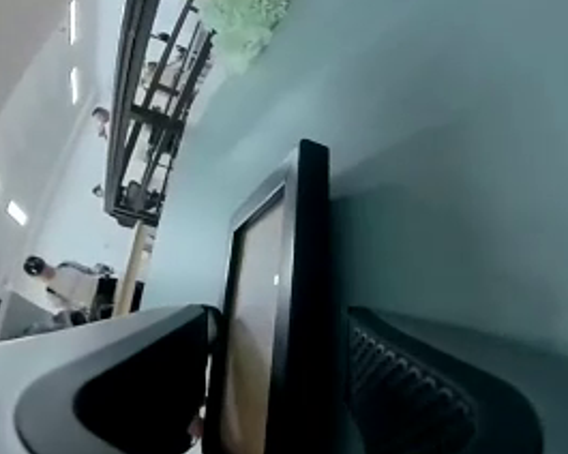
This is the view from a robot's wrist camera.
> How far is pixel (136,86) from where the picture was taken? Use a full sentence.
Seen from the camera, pixel (136,86) lies at a depth of 93.4 cm.
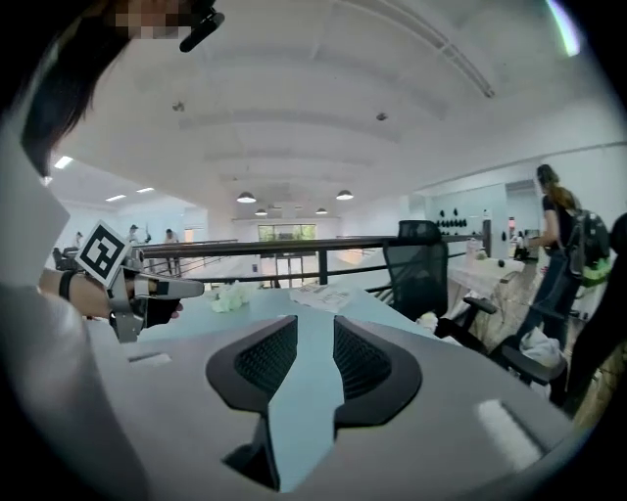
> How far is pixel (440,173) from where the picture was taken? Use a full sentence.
Seen from the camera, pixel (440,173) lies at a depth of 253.4 cm.
